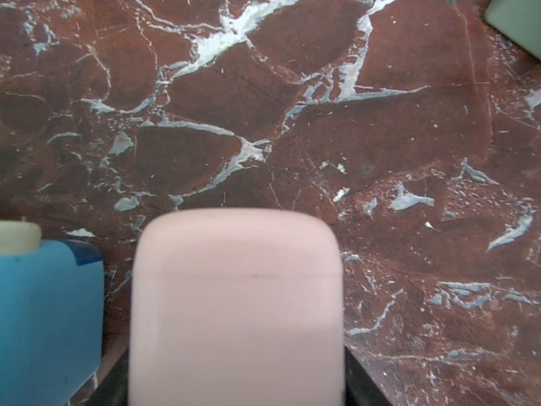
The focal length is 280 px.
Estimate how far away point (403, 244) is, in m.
0.156
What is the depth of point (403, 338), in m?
0.148
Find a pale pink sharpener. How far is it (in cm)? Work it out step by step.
Location: (236, 351)
Edge pixels: (131, 321), (342, 321)
Apparent span = 342 - 131 = 211 px
Actual span ≈ 5.1 cm
Distance = focal length × actual span / apparent span = 280 × 5.1 / 211 = 6.8 cm
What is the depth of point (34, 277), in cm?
9.3
